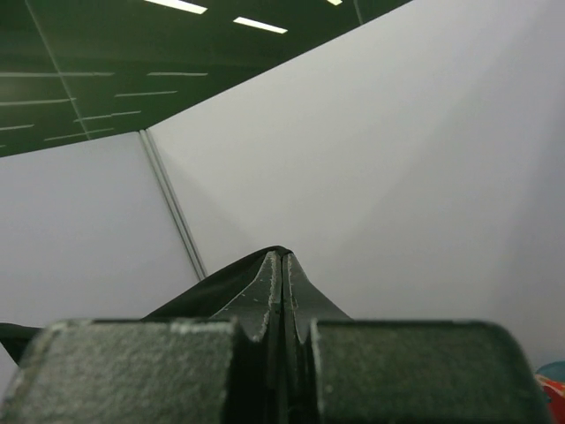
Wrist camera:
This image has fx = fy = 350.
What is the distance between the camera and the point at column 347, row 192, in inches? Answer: 35.0
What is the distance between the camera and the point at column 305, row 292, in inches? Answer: 3.9
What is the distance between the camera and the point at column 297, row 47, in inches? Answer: 145.4
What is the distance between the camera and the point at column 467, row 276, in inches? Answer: 32.6
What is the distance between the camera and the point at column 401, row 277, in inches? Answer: 35.7
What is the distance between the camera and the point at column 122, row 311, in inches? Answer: 38.3
